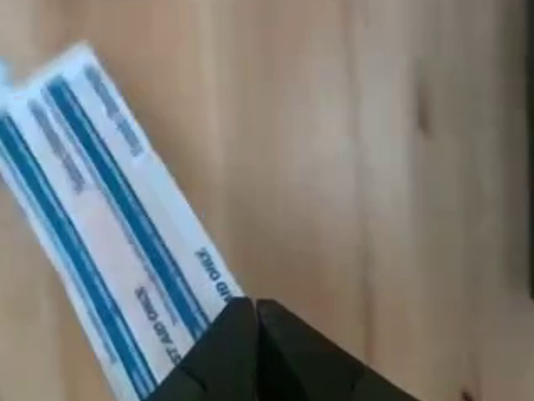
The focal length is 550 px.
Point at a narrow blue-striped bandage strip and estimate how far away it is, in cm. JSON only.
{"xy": [86, 208], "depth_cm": 13.6}
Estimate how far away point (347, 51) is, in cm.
13.5
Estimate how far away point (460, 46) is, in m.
0.13
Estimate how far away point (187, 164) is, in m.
0.14
